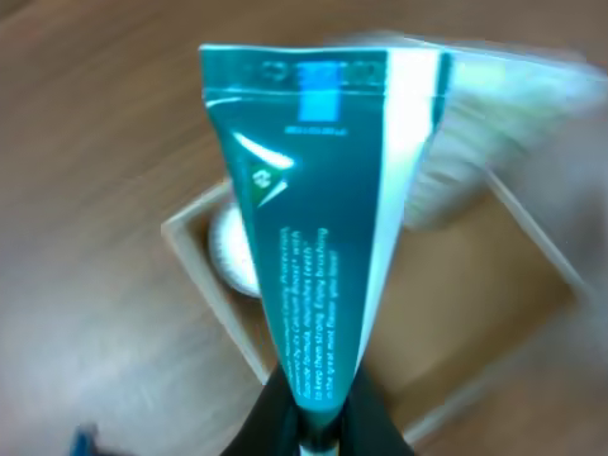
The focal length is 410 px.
(1) What depth does the camera see the spot at <241, 375> at?
A: 71cm
B: 34cm
Solution: B
(2) what is distance of the teal tube near <317, 217> to the camera
A: 6cm
B: 13cm
Solution: A
(3) Estimate how far from the lens the spot at <540, 210> is.
A: 21cm
B: 13cm
C: 55cm
D: 34cm
Solution: D
(4) Roughly how much farther back than the spot at <414, 432> is the spot at <209, 142>?
A: 4cm
B: 2cm
C: 1cm
D: 7cm
Solution: D
(5) Is the camera more than 90cm away from the spot at <200, 133>?
A: Yes
B: No
Solution: B
(6) Depth reading at the spot at <527, 86>?
A: 17cm
B: 77cm
C: 36cm
Solution: C
(7) What's the distance between the spot at <209, 142> and the spot at <527, 86>?
A: 30cm
B: 52cm
Solution: A
(8) What is the direct line distance between the spot at <200, 133> and the teal tube near <317, 217>?
A: 17cm
B: 35cm
Solution: B
